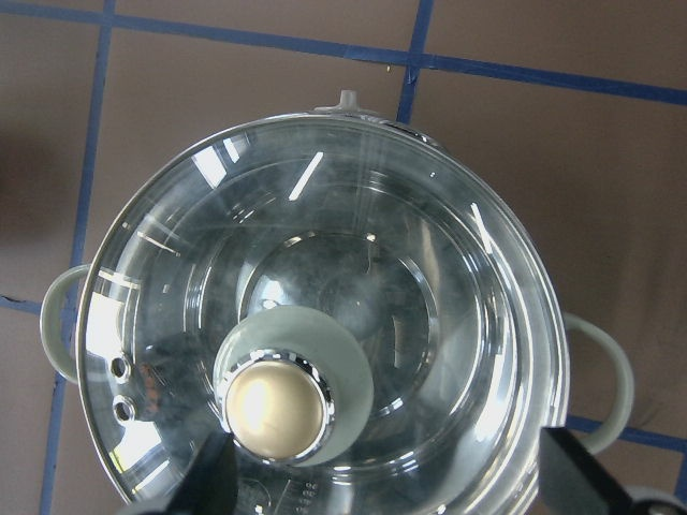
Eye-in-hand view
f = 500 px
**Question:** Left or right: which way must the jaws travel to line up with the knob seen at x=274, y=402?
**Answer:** The answer is left.

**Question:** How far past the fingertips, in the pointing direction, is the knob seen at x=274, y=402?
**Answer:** Roughly 0.023 m ahead of the tips.

